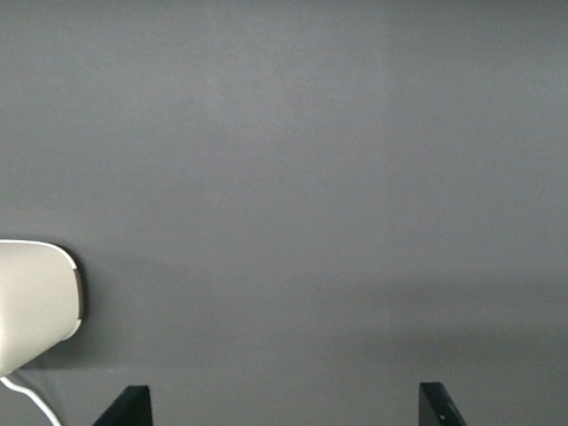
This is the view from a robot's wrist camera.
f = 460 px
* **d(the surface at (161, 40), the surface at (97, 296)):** 342 millimetres
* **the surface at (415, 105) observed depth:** 554 millimetres
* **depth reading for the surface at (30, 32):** 600 millimetres
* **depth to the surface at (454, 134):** 552 millimetres
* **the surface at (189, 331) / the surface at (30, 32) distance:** 426 millimetres
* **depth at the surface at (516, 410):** 580 millimetres
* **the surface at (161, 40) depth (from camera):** 582 millimetres
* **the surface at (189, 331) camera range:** 621 millimetres
